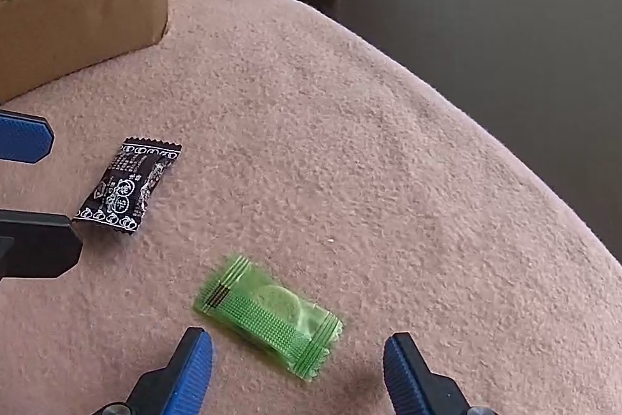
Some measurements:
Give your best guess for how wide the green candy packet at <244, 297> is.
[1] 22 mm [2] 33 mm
[1] 22 mm
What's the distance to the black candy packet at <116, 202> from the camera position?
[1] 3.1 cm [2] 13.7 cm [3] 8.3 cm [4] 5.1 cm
[2] 13.7 cm
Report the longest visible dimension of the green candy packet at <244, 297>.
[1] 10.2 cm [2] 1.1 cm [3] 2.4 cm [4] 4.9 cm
[4] 4.9 cm
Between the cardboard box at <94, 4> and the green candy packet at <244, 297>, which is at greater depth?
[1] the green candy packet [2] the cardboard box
[2] the cardboard box
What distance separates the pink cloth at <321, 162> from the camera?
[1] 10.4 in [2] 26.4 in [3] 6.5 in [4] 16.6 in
[3] 6.5 in
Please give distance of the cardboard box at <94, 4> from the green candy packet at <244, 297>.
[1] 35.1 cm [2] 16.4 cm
[2] 16.4 cm
